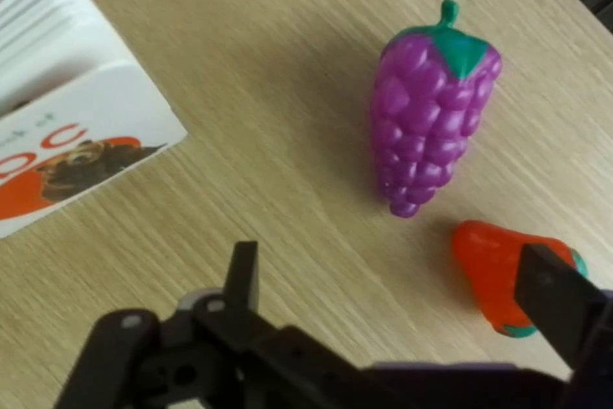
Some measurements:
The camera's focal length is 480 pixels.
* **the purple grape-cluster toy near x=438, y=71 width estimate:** 4.3 centimeters
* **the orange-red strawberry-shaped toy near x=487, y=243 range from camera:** 20.1 centimeters
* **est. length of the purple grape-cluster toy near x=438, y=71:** 7.0 centimeters
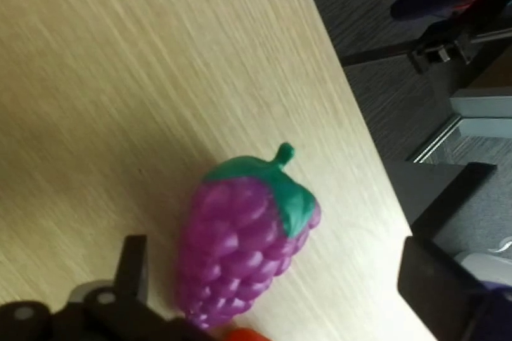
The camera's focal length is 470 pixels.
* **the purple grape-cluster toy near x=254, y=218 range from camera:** 16.4 centimeters
